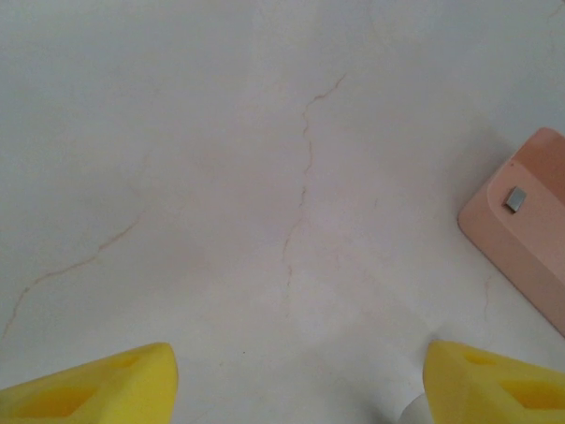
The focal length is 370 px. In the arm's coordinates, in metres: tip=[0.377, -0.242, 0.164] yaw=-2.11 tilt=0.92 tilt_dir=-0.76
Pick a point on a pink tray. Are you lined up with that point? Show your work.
Pink tray: pixel (546, 161)
Spot straight below the gripper: (233, 382)
Gap right in the picture ~ 0.273 m
Gap up in the picture ~ 0.189 m
Picture right, in the arm's axes = (cos(yaw), sin(yaw)) = (cos(-2.11), sin(-2.11)) = (-0.513, -0.858)
Picture up, in the arm's axes = (-sin(yaw), cos(yaw)) = (0.858, -0.513)
Move = gap right * picture right + gap up * picture up = 0.273 * (-0.513, -0.858) + 0.189 * (0.858, -0.513) = (0.022, -0.331) m
Goal = tip + move = (0.377, -0.242) + (0.022, -0.331) = (0.399, -0.573) m
Length of the move = sqrt(0.022**2 + (-0.331)**2) = 0.332 m
Lined up (within 0.02 m)? 0.332 >= 0.02, so no
